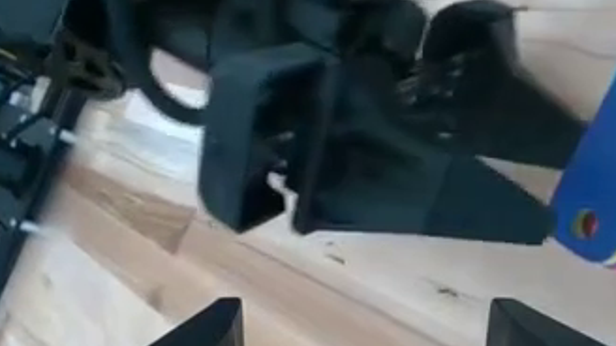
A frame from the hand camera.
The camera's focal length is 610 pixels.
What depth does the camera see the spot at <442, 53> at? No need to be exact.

~26 centimeters.

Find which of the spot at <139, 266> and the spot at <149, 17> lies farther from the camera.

The spot at <139, 266>.

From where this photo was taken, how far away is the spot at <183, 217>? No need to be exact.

~48 centimeters.

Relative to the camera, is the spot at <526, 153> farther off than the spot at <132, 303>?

No.

